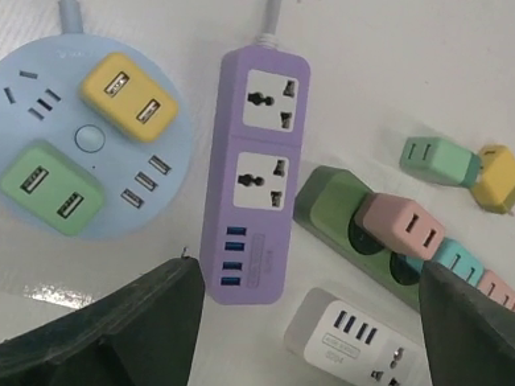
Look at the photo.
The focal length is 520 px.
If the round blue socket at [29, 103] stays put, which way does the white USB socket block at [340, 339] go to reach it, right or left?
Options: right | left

left

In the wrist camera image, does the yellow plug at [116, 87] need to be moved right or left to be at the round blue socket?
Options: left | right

left

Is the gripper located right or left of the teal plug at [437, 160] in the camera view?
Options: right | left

left

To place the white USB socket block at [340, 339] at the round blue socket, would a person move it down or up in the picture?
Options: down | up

up

